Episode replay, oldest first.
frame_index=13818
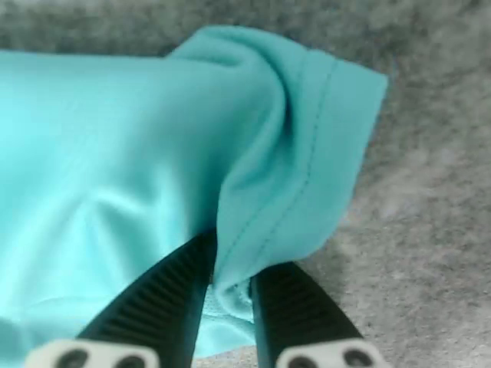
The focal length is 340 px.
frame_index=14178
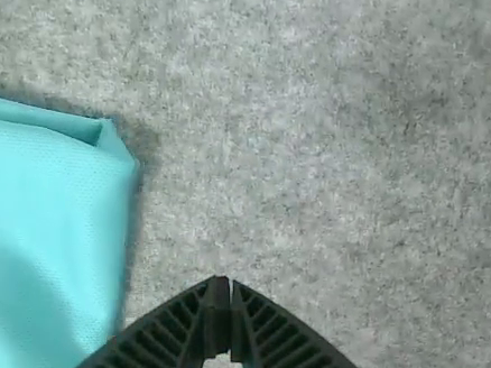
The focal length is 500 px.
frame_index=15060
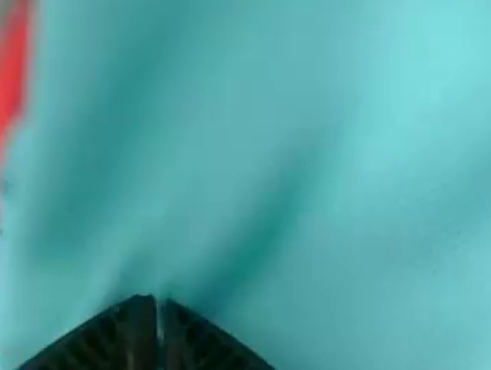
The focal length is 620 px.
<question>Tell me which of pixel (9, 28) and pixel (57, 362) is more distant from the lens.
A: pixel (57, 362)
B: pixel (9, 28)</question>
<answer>B</answer>
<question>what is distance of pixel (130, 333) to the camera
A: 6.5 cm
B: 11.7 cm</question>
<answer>B</answer>
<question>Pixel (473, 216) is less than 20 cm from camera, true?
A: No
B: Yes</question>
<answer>B</answer>
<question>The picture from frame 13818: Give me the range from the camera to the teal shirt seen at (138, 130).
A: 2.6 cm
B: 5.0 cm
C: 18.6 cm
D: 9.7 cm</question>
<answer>D</answer>
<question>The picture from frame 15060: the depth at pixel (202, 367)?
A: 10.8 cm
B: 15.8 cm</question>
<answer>A</answer>
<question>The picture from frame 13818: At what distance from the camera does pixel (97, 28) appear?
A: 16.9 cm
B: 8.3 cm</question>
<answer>B</answer>
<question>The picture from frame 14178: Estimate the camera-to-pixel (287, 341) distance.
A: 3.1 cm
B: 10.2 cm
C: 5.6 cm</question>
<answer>B</answer>
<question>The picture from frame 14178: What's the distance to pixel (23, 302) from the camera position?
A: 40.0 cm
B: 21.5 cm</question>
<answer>B</answer>
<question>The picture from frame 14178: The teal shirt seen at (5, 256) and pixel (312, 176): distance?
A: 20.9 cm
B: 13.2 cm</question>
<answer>B</answer>
